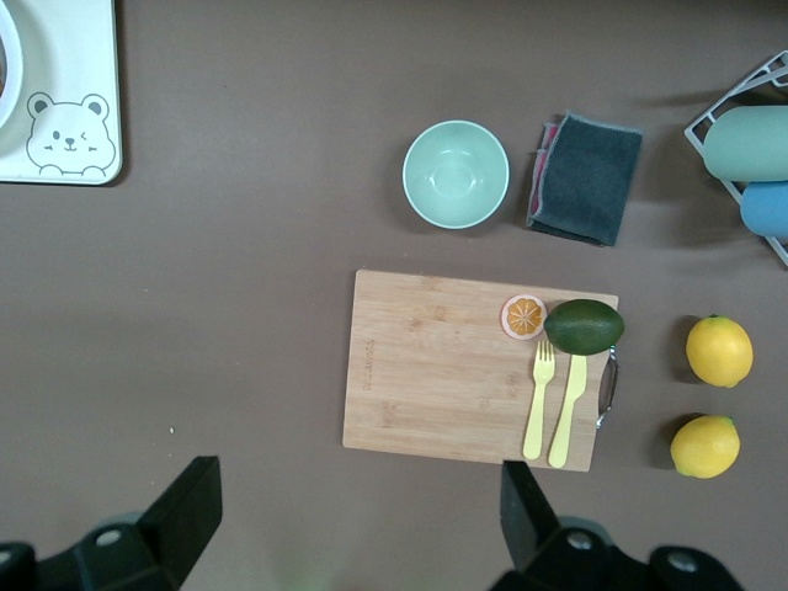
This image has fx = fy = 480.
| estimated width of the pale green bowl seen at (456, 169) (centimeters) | 12.1 |
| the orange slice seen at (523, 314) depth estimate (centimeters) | 59.4 |
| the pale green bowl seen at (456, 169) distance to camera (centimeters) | 57.6 |
